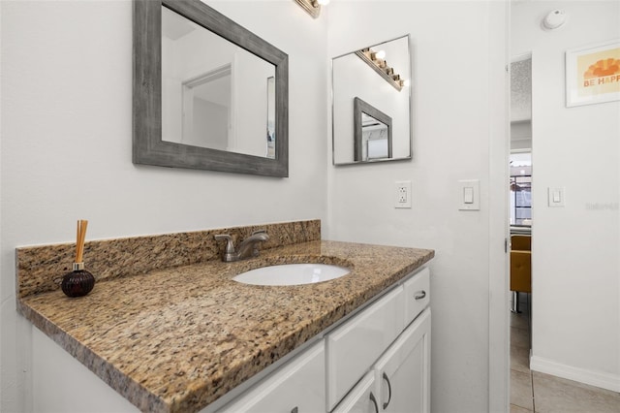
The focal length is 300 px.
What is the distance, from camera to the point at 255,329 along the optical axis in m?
0.48

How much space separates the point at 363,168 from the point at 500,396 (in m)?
1.13

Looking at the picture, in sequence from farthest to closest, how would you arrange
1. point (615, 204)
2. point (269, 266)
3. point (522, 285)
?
point (522, 285)
point (615, 204)
point (269, 266)

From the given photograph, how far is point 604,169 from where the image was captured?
1.79 metres

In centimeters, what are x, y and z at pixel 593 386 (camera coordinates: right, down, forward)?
(169, 107, 179)

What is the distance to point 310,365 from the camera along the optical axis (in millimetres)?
535

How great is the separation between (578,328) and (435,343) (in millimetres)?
1206

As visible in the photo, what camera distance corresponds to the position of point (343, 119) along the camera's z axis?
5.30ft

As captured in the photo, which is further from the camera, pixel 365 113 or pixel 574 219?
pixel 574 219

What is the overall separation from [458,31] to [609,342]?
77.9 inches

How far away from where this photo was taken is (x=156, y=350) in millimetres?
408

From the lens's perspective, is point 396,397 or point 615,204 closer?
point 396,397

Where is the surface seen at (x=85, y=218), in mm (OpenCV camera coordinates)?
(-570, 31, 762)

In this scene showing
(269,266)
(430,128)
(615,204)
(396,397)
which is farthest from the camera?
(615,204)

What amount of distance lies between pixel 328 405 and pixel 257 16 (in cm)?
139

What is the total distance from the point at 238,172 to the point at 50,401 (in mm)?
809

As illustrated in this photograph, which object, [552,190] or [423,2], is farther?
[552,190]

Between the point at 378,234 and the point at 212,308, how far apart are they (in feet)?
3.51

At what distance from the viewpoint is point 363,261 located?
1023 mm

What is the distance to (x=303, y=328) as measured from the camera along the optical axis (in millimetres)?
496

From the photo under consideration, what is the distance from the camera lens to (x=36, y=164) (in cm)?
69

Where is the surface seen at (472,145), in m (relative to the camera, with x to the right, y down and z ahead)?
(0.69, -0.26, 1.27)

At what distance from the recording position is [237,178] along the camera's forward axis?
119 centimetres
